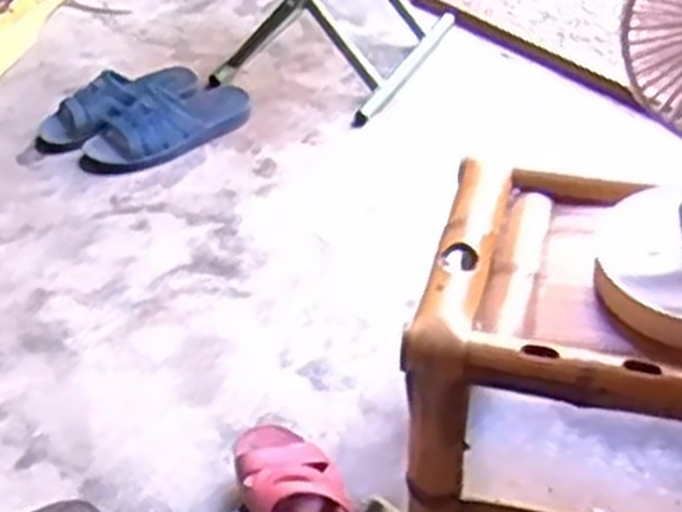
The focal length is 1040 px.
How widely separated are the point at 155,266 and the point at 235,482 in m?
0.360

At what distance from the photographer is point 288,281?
1219mm

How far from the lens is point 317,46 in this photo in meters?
1.617

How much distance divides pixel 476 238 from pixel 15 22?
3.768 feet

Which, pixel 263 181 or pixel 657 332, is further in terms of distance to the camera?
pixel 263 181

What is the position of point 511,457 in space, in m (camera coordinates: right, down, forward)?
(0.163, 0.194, 1.017)

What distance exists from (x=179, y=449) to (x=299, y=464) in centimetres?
16.3

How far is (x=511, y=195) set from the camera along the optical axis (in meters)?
0.952

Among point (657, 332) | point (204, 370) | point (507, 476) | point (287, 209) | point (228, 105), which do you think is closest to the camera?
point (657, 332)

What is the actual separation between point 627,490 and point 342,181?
547mm

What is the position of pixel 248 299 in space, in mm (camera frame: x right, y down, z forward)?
(-108, 51, 1201)

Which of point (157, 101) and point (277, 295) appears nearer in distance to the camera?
point (277, 295)

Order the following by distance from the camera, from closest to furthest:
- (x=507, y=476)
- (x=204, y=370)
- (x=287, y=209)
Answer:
(x=507, y=476), (x=204, y=370), (x=287, y=209)

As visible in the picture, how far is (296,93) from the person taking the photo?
5.062 ft

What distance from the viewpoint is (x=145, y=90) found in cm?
143.3

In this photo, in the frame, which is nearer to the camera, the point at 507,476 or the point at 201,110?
the point at 507,476

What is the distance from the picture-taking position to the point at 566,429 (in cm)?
106.7

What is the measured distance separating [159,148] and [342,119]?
265mm

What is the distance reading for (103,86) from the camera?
147.5 cm

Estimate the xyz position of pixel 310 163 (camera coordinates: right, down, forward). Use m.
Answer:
(-0.042, -0.126, 1.410)

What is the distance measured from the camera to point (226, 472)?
1.008 meters

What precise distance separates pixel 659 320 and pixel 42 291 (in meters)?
0.755

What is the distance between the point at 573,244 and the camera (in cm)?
89.7
